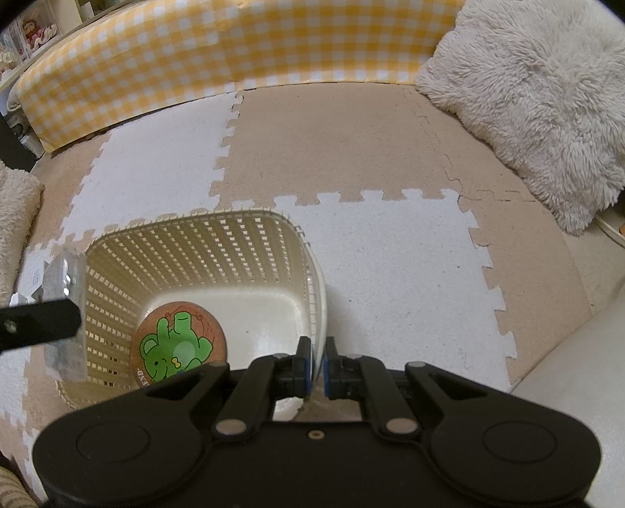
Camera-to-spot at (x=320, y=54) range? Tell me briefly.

Around 15.3 inches.

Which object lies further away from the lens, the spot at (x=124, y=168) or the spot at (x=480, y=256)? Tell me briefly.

The spot at (x=124, y=168), I'd say.

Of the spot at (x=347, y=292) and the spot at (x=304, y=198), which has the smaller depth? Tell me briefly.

The spot at (x=347, y=292) is nearer the lens.

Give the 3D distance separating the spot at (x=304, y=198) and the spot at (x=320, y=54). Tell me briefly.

About 11.6 inches, straight-line.

